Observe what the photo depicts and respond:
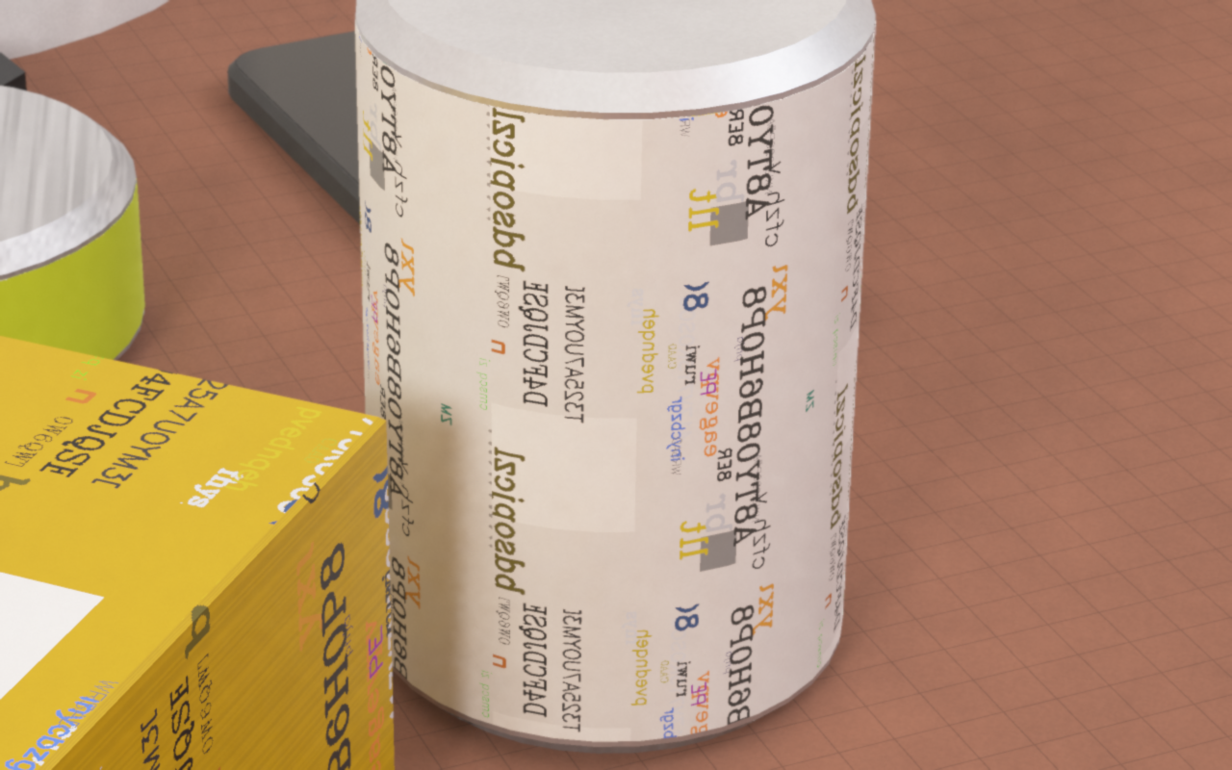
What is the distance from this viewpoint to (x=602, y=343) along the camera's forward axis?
1.476ft

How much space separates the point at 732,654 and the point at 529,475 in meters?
0.044

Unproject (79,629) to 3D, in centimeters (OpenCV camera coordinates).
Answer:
(-6.3, 2.9, 38.7)

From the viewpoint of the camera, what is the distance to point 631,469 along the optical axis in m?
0.460

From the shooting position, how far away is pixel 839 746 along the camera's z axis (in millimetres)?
490

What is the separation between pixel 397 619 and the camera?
19.40 inches

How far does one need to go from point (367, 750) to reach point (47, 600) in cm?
7.1

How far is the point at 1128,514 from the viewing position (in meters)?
0.551

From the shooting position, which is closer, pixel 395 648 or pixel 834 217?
pixel 834 217

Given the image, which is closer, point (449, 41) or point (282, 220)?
point (449, 41)

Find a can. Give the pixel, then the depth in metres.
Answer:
(614,352), 0.451 metres

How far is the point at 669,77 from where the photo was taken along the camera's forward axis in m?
0.435

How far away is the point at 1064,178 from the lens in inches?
26.31

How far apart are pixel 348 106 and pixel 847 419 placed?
0.718 ft

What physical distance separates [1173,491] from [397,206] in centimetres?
16.7

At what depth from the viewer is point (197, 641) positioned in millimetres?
392

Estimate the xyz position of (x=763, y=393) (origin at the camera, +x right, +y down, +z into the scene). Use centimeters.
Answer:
(2.1, 0.1, 46.2)
